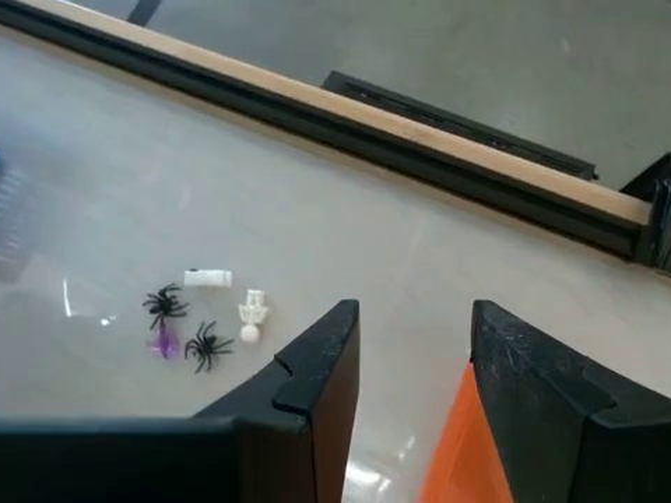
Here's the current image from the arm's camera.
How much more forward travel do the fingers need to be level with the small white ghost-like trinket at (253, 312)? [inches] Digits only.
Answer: 7.0
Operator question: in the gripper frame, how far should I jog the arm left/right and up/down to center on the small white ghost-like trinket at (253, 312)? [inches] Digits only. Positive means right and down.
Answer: (-3.9, 3.6)
